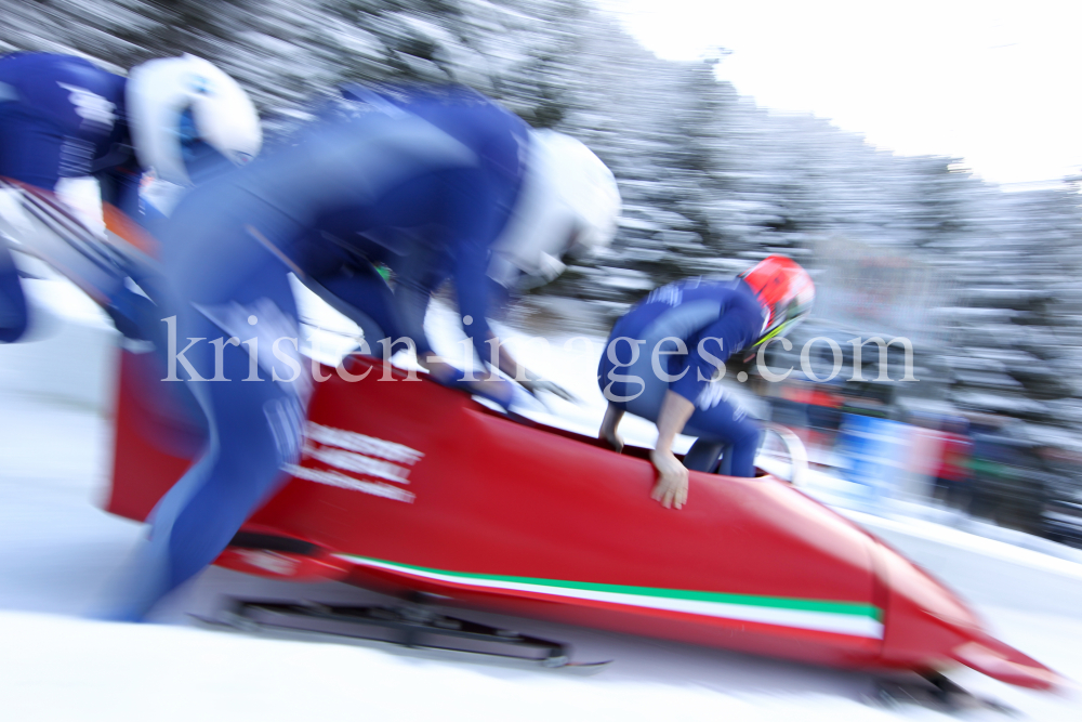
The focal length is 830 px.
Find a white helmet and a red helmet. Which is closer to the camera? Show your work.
White helmet: at (556, 209), depth: about 184.2 cm
Red helmet: at (780, 293), depth: about 220.3 cm
Comparison: 184.2 < 220.3
Closer to the camera: white helmet
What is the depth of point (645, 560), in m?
1.965
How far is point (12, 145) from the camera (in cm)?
235.8
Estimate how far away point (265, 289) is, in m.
1.710
